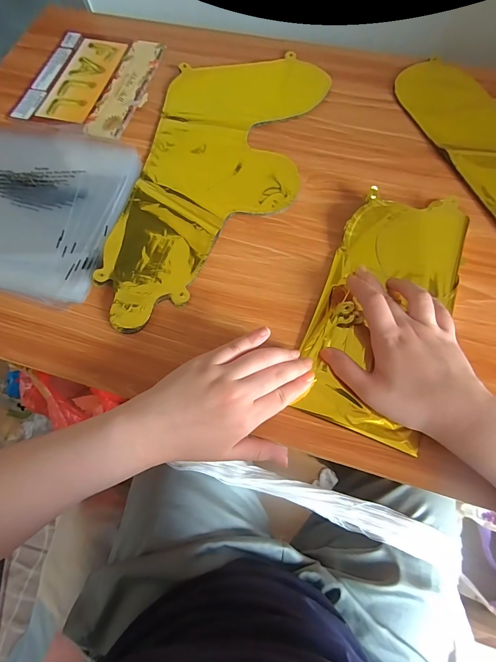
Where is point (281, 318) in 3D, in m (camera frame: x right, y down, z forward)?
(0.034, -0.013, 0.334)

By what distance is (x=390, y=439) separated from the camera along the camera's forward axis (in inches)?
11.18

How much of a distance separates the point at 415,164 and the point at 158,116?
33.7 centimetres

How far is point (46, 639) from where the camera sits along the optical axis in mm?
467

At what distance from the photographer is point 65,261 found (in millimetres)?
357

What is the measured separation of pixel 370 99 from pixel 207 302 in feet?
1.167

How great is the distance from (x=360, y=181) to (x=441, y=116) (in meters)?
0.151

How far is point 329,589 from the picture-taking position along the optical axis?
40.9cm

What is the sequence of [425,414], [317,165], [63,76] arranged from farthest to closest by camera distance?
[63,76] → [317,165] → [425,414]

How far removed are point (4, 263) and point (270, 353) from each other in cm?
31.8

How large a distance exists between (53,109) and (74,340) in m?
0.340

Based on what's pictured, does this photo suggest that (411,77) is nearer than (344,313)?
No

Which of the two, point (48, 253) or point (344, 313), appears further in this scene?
point (48, 253)

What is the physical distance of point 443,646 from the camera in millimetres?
470

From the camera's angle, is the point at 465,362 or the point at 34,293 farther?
the point at 34,293

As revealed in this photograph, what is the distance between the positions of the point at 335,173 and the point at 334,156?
26 millimetres

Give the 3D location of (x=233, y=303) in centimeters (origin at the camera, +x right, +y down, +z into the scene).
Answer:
(-1.6, -2.9, 34.0)

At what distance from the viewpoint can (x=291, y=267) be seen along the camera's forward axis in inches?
13.93

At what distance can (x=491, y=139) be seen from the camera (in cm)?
39.5

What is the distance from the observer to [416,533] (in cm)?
44.5

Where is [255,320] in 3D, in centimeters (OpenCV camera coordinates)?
(0.8, -1.1, 33.4)

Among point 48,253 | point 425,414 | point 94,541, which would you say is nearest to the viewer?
point 425,414

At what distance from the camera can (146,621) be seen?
367mm
